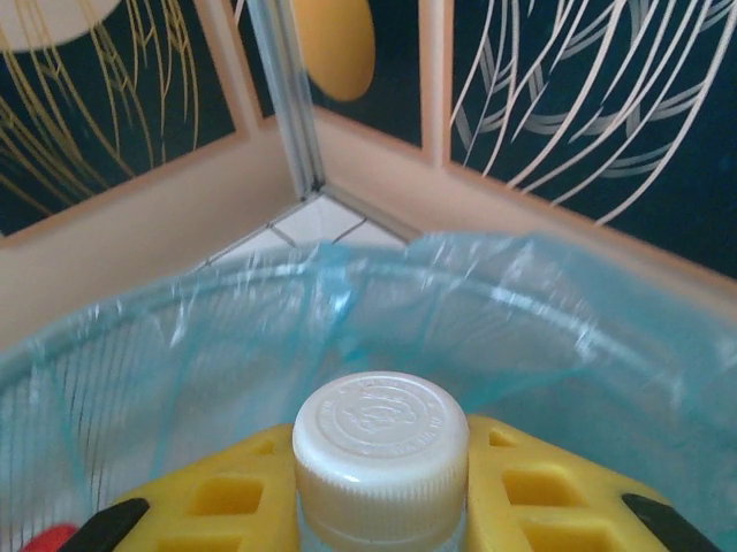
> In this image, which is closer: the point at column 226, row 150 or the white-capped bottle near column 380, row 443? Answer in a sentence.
The closer one is the white-capped bottle near column 380, row 443.
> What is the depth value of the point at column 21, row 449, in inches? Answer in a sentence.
The depth is 5.9 in.
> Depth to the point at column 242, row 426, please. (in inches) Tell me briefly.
Looks like 7.3 in.
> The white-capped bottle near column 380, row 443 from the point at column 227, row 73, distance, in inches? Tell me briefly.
24.6 in
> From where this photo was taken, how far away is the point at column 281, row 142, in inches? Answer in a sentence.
It's roughly 27.5 in from the lens.
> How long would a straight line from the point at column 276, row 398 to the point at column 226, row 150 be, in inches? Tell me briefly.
Estimated: 21.4 in.
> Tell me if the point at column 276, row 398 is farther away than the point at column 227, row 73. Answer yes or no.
no
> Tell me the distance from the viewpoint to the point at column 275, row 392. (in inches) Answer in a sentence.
Its depth is about 7.0 in.
